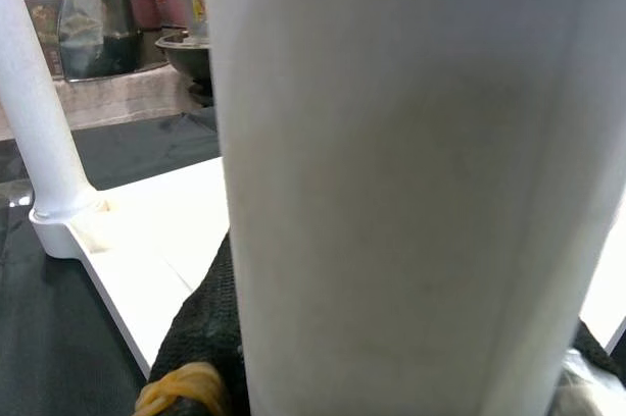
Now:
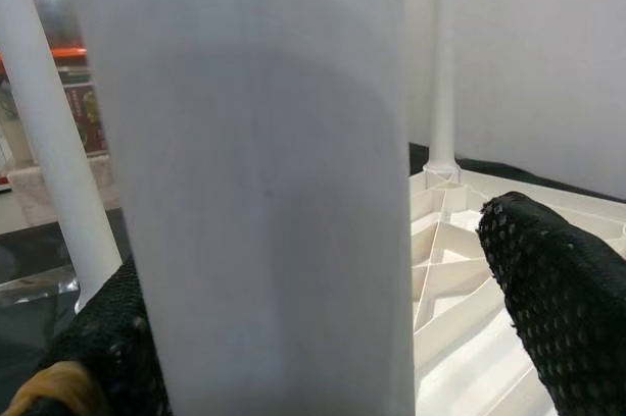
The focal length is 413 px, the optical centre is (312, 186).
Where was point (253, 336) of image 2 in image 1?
out of view
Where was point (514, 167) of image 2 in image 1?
hidden
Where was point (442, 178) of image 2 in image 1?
hidden
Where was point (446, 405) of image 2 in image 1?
hidden
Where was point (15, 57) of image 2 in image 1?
out of view
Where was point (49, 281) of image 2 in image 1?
out of view
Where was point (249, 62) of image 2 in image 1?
out of view
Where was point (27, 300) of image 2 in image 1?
out of view
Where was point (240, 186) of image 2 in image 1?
out of view
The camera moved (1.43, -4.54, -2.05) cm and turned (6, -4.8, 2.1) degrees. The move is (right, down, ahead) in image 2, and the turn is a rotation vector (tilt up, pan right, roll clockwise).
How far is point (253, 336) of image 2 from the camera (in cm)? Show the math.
Match in image 1: out of view, so can't triangulate
Depth by eye ≈ 5.5 cm
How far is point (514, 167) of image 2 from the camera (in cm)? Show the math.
Match in image 1: hidden, so can't triangulate
Depth by eye ≈ 68.6 cm
